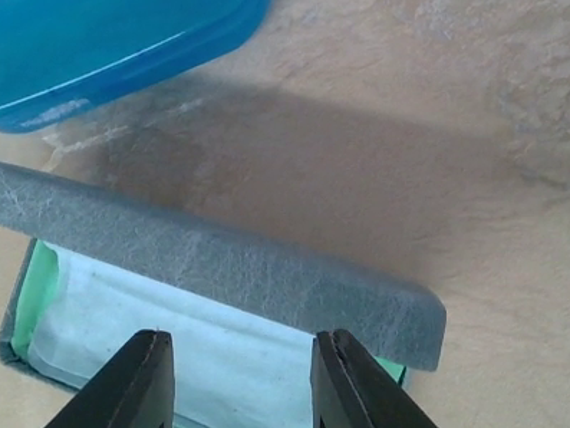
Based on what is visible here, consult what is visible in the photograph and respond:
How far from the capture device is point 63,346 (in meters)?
0.238

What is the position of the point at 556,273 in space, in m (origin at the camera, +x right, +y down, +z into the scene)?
(0.098, 0.021, 0.213)

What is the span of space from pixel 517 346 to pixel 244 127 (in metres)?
0.134

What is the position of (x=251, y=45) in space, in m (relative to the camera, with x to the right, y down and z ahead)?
(-0.015, -0.074, 0.243)

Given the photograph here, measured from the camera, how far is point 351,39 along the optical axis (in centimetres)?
23.5

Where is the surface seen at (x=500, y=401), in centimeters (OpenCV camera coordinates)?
(7.6, 6.6, 21.2)

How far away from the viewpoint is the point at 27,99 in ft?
0.730

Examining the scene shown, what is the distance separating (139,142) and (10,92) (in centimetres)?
5.8

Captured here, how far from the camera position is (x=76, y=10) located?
0.214 metres

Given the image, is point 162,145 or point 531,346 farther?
point 162,145

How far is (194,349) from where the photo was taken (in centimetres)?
23.1

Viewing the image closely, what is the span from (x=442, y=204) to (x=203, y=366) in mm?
114

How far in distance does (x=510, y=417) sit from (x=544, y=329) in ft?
0.109

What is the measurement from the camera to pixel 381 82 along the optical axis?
231mm

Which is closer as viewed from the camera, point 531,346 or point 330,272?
point 330,272

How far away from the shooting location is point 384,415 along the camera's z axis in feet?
0.222

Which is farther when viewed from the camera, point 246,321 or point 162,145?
point 162,145

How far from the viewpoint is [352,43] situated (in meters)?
0.235

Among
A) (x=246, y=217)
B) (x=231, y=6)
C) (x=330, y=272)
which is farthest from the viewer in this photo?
(x=246, y=217)

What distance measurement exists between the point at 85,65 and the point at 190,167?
0.061 m

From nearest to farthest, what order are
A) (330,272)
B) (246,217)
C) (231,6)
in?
(330,272), (231,6), (246,217)

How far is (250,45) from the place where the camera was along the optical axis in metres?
0.243

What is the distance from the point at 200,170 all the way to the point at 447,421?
5.36 inches
